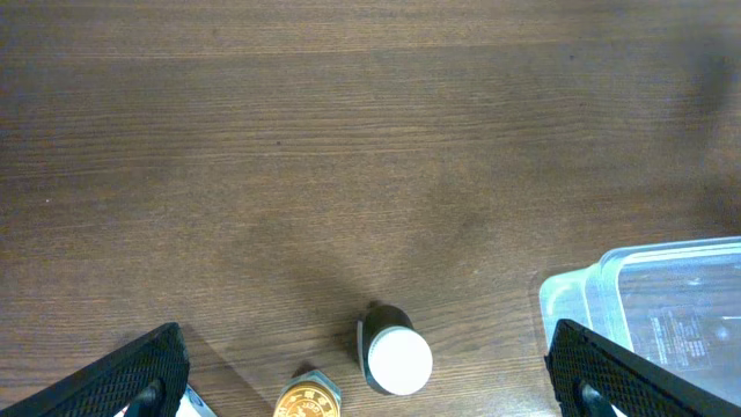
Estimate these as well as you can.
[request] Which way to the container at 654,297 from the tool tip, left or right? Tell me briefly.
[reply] Right, as far as I can tell.
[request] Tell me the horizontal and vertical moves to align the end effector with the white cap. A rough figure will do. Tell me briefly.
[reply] About 0.01 metres to the right and 0.07 metres down.
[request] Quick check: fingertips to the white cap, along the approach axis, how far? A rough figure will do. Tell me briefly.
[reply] 0.06 metres along the approach axis.
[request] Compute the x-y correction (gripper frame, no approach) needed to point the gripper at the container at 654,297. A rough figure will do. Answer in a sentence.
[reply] In the gripper's frame, pointing the fingers straight at the container at 654,297 calls for a shift of 0.24 metres to the right and 0.13 metres down.
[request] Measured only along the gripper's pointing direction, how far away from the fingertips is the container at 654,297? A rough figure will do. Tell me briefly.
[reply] About 0.18 metres along the axis.
